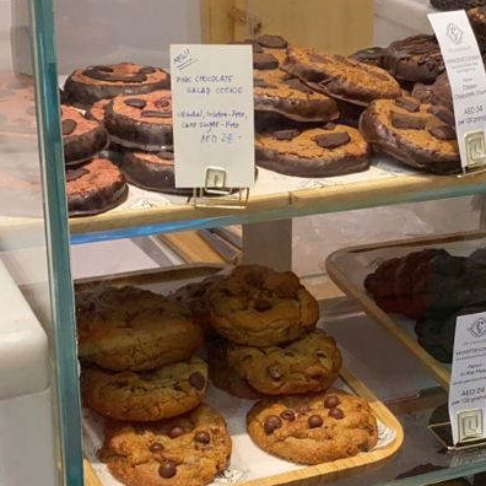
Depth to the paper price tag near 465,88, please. About 120cm
